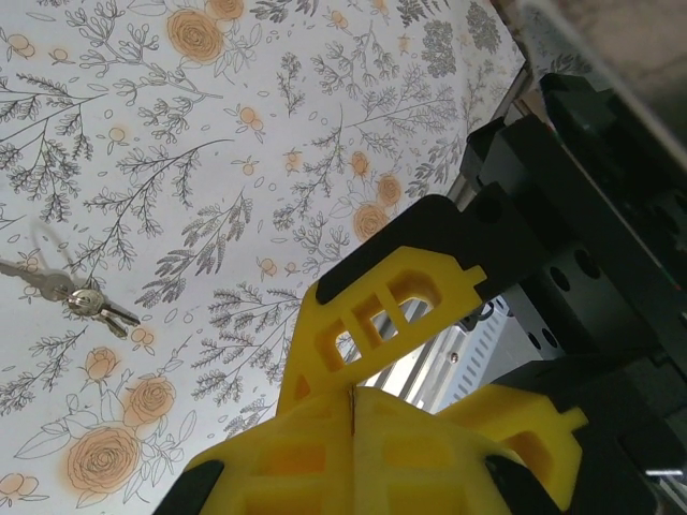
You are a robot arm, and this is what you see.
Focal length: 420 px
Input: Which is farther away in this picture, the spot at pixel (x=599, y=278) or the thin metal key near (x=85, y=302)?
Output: thin metal key near (x=85, y=302)
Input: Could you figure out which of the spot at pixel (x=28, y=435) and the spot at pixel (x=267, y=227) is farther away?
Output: spot at pixel (x=267, y=227)
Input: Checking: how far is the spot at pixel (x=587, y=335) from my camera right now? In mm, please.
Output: 99
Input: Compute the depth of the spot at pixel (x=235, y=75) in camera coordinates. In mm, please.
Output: 319
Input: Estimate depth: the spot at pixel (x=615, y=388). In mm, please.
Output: 78
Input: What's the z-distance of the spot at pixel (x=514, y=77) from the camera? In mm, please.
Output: 524
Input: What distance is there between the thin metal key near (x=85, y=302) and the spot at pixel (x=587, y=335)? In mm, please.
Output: 265
